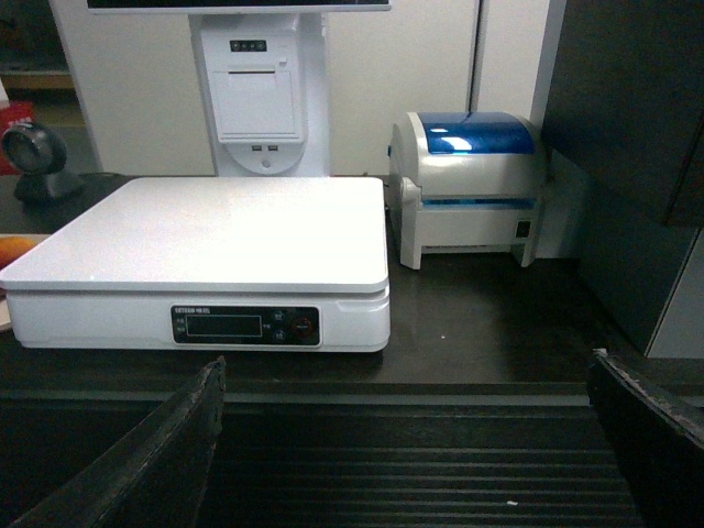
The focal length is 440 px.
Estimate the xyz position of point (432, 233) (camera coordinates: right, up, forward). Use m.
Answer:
(0.090, 0.050, 0.542)

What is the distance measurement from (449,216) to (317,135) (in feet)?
0.835

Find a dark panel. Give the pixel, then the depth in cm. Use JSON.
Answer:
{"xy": [638, 143], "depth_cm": 32.8}

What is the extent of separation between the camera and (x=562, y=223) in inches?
21.88

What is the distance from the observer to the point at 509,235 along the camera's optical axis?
0.547 m

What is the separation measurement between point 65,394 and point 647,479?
1.556 ft

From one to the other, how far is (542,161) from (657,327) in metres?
0.217

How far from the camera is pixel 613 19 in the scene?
0.365 meters

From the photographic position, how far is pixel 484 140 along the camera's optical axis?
1.681ft

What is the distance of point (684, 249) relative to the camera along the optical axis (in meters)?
0.361

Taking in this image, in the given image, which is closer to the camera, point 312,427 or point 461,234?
point 312,427

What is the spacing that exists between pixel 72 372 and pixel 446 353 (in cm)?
34.7

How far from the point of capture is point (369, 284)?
377 mm

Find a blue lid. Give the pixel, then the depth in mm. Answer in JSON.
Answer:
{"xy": [480, 135], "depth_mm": 516}

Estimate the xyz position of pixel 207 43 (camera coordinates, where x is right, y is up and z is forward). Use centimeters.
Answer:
(-19.6, 29.9, 57.0)

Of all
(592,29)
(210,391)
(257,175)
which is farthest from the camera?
(257,175)

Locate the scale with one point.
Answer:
(210, 231)

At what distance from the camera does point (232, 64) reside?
58.1 centimetres

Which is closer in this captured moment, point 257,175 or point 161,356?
point 161,356

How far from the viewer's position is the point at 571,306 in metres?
0.498
